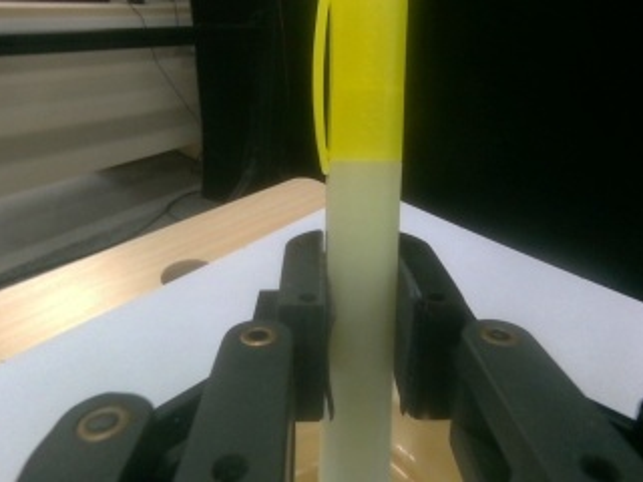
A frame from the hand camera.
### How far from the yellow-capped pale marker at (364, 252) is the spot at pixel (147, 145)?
166.1 centimetres.

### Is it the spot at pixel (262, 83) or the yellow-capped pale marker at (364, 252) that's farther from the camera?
The spot at pixel (262, 83).

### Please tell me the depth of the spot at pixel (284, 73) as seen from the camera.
123.9 centimetres.

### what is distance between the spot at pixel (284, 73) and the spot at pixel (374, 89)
124.4 centimetres.

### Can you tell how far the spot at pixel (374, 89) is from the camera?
8.5 centimetres.

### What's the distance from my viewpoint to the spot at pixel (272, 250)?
40.3 centimetres.

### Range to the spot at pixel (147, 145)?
157.7 centimetres.

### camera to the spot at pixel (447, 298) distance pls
8.0 centimetres.

